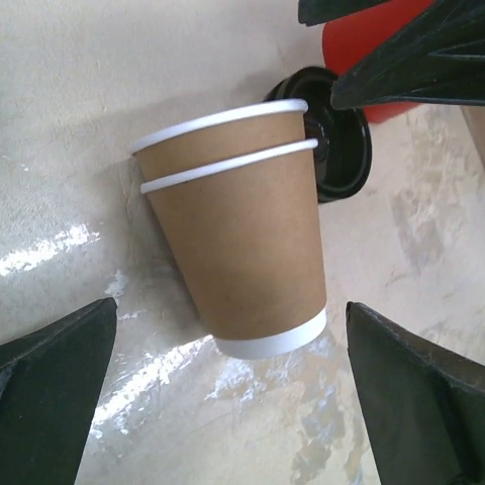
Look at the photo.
> how far left-right is the red cup relative to the hand
Report lengths in centimeters.
Right by 9.1 cm.
> Report the depth value at the red cup. Report lengths in centimeters.
30.9 cm.
